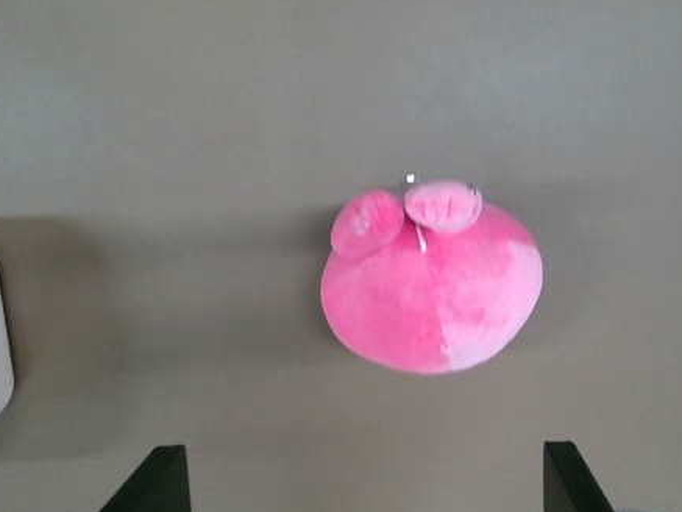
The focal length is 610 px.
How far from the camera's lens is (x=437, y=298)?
1.473ft

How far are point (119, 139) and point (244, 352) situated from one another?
24.2 cm

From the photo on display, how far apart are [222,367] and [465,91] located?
368mm

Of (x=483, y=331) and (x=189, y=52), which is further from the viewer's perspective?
(x=189, y=52)

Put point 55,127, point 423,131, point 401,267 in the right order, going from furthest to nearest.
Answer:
point 55,127 → point 423,131 → point 401,267

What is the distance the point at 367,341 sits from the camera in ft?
1.63

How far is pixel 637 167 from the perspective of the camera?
54.8cm

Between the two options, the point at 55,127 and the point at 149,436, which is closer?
the point at 55,127

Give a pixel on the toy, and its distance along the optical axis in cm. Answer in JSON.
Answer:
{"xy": [436, 280], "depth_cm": 44.6}

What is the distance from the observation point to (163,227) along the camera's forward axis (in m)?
0.62

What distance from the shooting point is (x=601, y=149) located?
0.55 meters

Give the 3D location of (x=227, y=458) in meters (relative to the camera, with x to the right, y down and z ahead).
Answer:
(-0.118, 0.212, 0.655)

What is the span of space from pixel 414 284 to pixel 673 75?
1.075 feet

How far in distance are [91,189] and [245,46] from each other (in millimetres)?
209

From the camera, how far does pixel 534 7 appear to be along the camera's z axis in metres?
0.53

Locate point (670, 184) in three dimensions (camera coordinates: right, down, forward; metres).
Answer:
(0.316, -0.068, 0.547)

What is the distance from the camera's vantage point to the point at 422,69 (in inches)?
21.96

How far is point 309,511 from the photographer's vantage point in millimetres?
656
